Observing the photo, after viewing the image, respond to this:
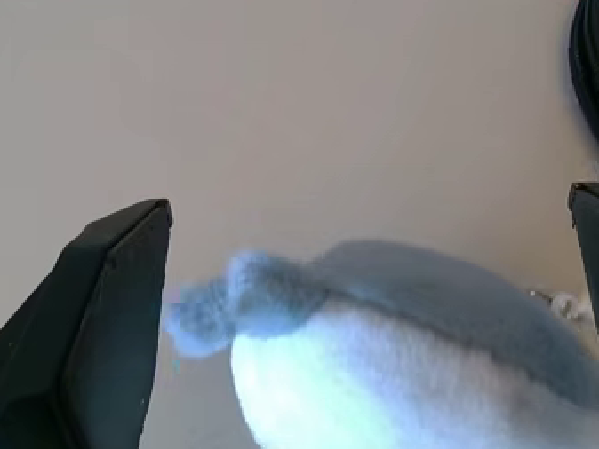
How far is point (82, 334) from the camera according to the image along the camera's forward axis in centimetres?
8.6

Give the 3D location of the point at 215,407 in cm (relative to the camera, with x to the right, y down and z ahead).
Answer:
(-2.5, 5.4, 21.1)

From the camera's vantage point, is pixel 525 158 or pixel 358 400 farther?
pixel 525 158

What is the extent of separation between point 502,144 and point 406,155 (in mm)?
34

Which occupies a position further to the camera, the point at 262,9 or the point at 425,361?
the point at 262,9

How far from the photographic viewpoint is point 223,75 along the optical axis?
275mm

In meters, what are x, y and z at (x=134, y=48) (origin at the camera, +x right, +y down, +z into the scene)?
(-0.068, -0.072, 0.288)

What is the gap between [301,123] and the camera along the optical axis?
0.850ft

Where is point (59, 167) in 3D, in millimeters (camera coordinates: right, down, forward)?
(-88, -21, 261)

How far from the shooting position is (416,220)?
23.3 centimetres

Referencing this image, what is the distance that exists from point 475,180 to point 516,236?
0.082 ft

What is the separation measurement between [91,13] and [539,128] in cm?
19.2

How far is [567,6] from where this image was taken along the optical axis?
270mm

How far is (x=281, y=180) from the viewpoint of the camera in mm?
247

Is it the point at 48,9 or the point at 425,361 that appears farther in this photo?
the point at 48,9

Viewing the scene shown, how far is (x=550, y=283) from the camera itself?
0.712ft

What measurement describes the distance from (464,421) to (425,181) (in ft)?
0.40

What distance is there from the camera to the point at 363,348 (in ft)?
0.46

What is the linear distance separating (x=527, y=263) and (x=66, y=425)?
172mm

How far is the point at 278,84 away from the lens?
26.9 cm

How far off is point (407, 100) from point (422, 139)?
1.8 centimetres
